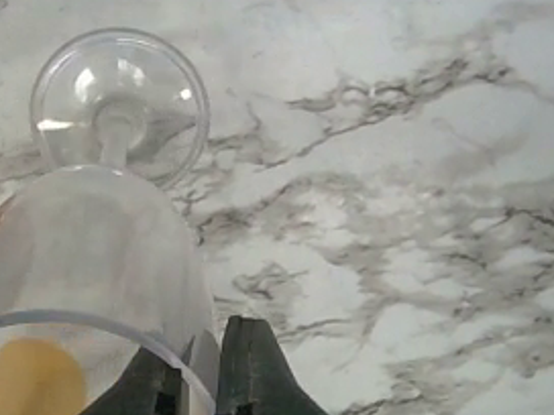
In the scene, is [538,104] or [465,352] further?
[465,352]

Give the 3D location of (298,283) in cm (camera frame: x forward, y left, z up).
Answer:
(38.9, -1.0, -3.7)

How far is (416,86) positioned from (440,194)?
2.07 inches

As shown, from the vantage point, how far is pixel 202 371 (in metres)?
0.120

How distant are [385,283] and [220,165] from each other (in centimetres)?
9.9

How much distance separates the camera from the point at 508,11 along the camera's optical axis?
1.191ft

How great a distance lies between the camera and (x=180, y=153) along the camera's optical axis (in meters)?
0.370

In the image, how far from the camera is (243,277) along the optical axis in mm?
386

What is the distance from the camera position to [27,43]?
0.353 meters

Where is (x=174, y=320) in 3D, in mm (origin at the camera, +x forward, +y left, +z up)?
(132, 17, -19)

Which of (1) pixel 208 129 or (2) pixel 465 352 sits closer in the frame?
(1) pixel 208 129

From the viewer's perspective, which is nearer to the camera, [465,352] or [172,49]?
[172,49]

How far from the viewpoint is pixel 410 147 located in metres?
0.376

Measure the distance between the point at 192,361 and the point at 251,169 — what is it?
0.258 meters

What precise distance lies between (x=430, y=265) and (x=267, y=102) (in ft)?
0.366

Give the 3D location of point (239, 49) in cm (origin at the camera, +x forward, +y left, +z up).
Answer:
(36.0, 1.7, 7.0)

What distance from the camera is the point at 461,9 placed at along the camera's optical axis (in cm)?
36.2

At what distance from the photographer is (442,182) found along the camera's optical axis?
0.381 m

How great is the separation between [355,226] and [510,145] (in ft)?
0.266

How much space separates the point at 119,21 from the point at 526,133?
193 mm

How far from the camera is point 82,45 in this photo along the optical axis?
355mm
